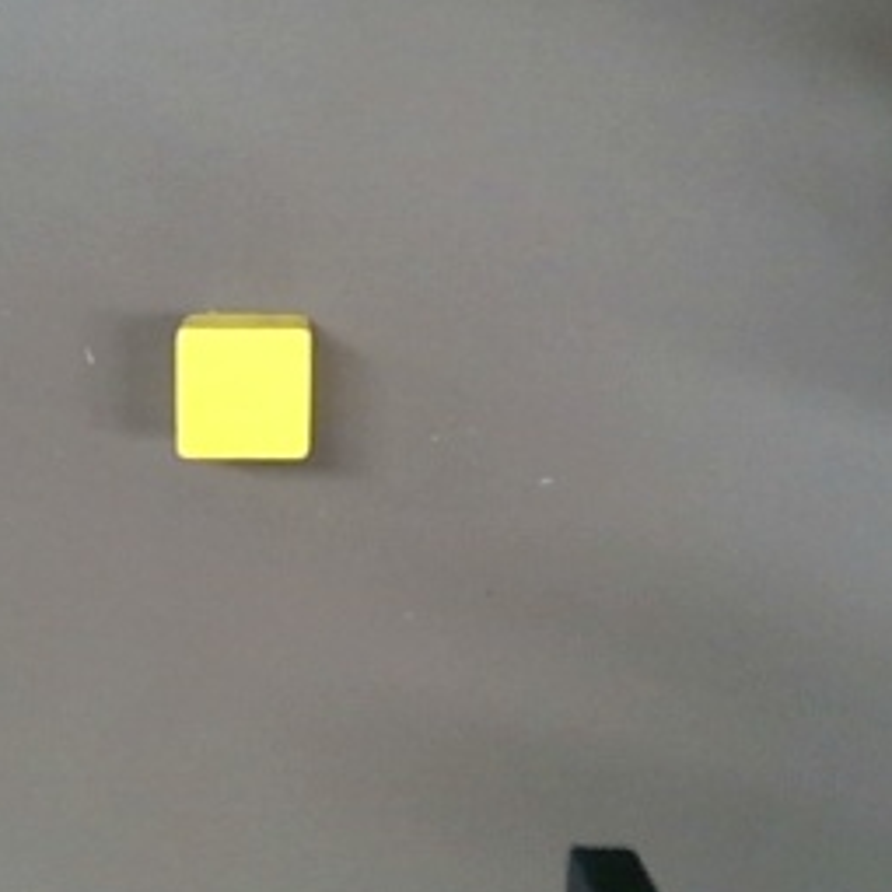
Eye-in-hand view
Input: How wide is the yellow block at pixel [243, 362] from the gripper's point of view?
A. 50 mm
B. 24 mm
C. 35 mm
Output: A
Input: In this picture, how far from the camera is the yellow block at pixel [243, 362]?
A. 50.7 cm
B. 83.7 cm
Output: A
